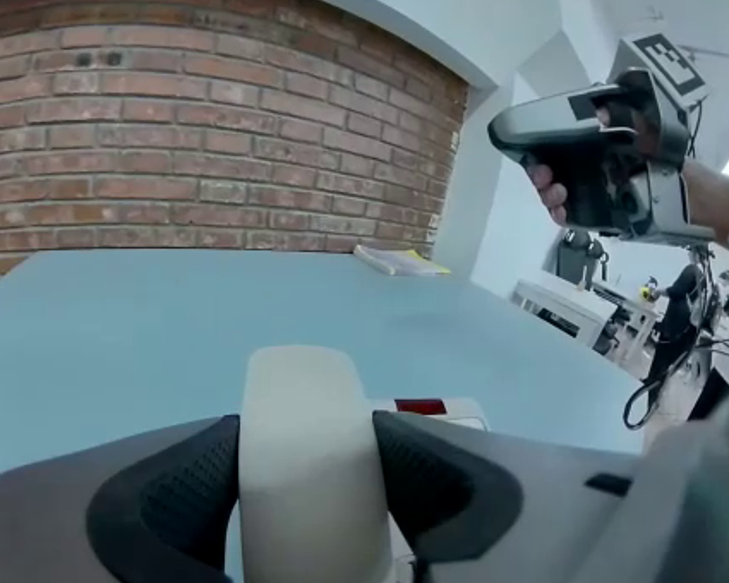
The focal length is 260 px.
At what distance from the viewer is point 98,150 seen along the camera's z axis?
32.2 cm

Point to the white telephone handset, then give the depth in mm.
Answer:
[302, 438], 79 mm

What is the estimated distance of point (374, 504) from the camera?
75 mm

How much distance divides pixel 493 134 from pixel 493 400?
0.964 ft

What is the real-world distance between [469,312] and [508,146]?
0.442 m

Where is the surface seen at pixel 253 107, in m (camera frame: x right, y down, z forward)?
(-0.240, -0.438, 0.489)

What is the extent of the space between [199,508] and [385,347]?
32.4cm

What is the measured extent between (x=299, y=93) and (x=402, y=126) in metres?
0.344

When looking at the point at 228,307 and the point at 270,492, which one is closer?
the point at 270,492

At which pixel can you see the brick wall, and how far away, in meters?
[163, 112], 0.379 meters

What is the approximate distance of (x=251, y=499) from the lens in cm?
6.5

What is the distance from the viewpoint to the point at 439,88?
29.94 inches

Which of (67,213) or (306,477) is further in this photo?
(67,213)

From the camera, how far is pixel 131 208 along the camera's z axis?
415mm

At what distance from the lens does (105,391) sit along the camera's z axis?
0.156 m

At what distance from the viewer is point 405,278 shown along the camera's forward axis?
69.6 centimetres

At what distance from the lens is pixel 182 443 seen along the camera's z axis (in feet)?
0.175

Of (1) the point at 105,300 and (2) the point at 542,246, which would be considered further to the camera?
(2) the point at 542,246

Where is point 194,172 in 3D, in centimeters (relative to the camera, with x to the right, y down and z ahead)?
(-37.4, -27.9, 47.3)
